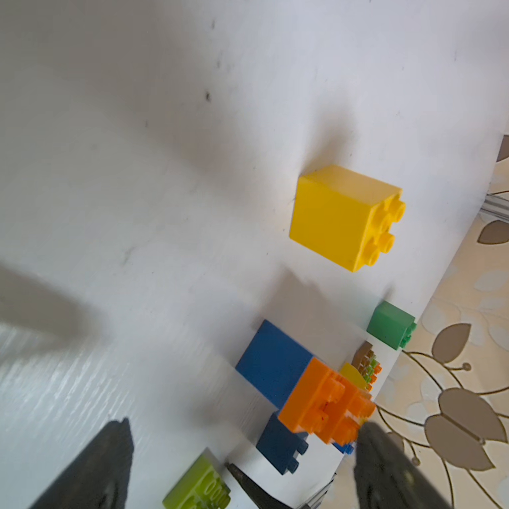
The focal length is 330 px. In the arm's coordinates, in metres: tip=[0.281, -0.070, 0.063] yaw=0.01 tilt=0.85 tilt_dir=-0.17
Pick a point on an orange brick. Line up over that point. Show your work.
Orange brick: at (323, 402)
Spot straight below the gripper: (141, 340)
Gap right in the picture ≈ 0.062 m
Gap up in the picture ≈ -0.060 m
Picture right, in the arm's axes = (cos(yaw), sin(yaw)) = (cos(0.01), sin(0.01)) = (1.000, 0.010)
Picture up, in the arm's axes = (-sin(yaw), cos(yaw)) = (-0.010, 1.000)
Move = gap right · picture right + gap up · picture up = 0.062 · (1.000, 0.010) + (-0.060) · (-0.010, 1.000) = (0.063, -0.059) m
New position = tip + move = (0.281, -0.070) + (0.063, -0.059) = (0.344, -0.129) m
Length of the move = √(0.063² + (-0.059)²) = 0.086 m
Lined up before moving (within 0.02 m)? 0.086 ≥ 0.02, so no
